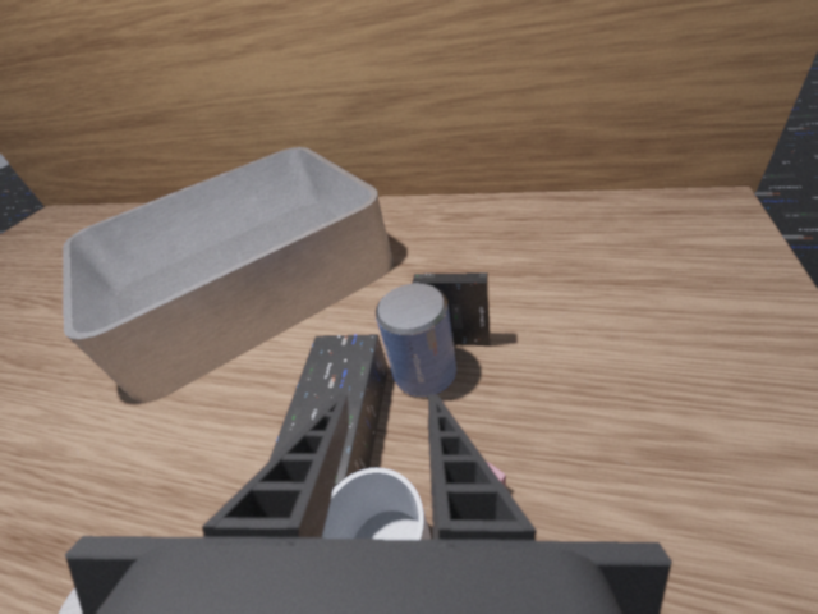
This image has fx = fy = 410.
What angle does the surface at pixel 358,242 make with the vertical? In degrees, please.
0
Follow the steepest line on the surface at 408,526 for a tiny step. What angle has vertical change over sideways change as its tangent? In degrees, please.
1
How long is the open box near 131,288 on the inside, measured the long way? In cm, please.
39.4
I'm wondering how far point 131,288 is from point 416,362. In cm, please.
57.7
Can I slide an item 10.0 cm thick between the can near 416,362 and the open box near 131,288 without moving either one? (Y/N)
Y
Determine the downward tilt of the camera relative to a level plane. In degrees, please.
42
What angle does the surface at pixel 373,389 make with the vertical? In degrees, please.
0
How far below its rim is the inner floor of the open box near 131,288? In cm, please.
11.1
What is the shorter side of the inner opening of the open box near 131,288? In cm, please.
30.3
